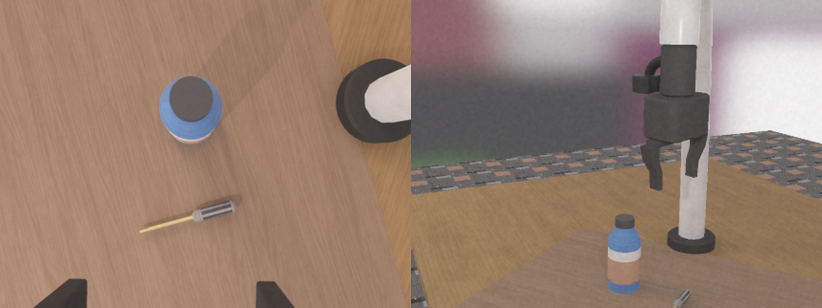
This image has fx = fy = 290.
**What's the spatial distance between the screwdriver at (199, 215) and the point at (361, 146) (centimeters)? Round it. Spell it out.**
Nineteen centimetres

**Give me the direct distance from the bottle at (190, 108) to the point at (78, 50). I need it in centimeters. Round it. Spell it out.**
Eighteen centimetres

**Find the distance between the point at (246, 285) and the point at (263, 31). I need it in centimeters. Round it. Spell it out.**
Twenty-eight centimetres

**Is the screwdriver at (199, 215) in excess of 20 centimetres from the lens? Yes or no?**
Yes

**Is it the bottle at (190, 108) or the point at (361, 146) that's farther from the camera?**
The point at (361, 146)

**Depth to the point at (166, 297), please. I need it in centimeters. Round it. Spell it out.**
Thirty centimetres

